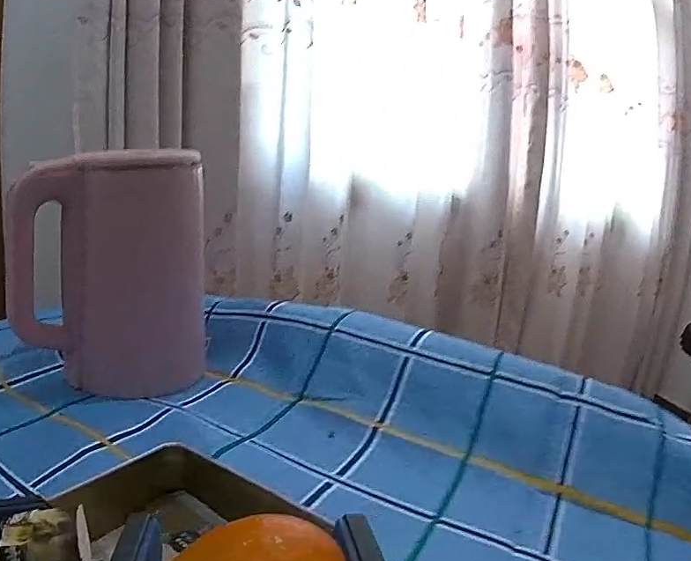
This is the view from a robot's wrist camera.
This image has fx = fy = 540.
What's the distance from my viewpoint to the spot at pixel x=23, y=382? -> 0.431 metres
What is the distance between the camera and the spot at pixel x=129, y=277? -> 0.425 metres
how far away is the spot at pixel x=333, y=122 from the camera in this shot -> 1.180 metres
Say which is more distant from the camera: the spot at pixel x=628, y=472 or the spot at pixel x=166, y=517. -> The spot at pixel x=628, y=472
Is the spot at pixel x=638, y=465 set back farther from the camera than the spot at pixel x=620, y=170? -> No
